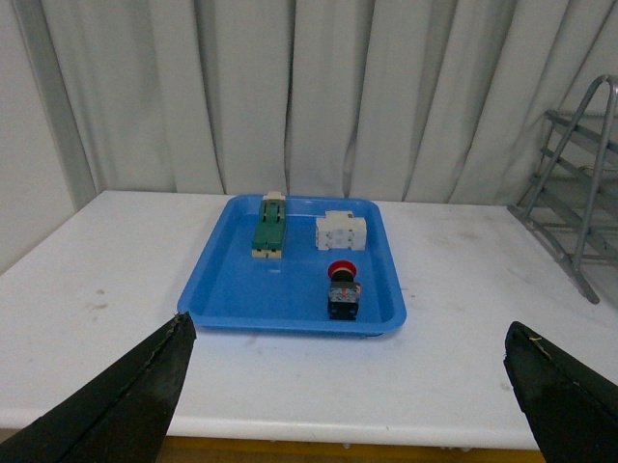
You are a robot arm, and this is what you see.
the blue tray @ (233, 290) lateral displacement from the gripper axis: 109 mm to the left
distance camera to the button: 476 mm
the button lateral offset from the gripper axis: 34 mm to the right
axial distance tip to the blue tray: 332 mm
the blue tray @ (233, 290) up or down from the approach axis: down
